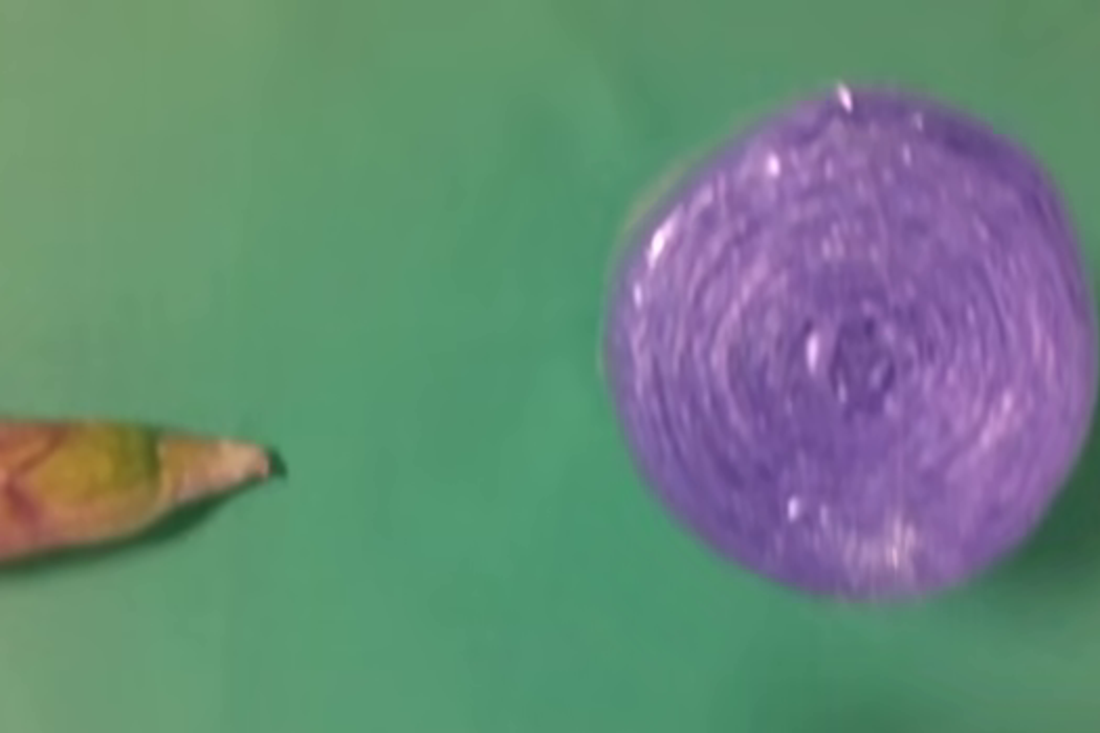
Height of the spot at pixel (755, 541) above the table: 11.6 cm
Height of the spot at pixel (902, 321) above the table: 11.8 cm
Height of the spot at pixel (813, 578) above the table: 11.6 cm
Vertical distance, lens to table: 27.7 cm
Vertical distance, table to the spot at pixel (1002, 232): 11.9 cm
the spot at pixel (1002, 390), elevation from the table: 11.8 cm
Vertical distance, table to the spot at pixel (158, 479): 1.6 cm
